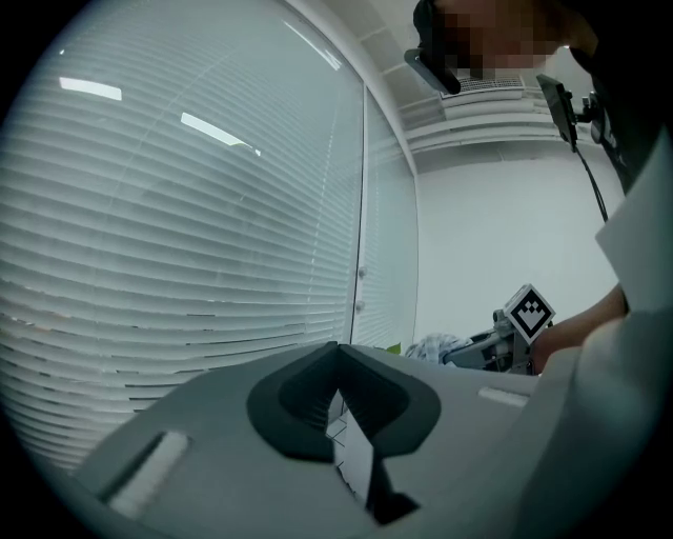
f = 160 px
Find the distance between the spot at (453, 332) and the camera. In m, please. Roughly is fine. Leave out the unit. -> 1.23
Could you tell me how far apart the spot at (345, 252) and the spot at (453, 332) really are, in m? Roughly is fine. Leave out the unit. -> 1.46
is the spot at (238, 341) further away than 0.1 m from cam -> yes
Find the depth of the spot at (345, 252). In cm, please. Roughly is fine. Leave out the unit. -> 48
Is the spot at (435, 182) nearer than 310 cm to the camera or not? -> yes
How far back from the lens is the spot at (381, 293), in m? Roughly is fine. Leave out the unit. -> 0.68
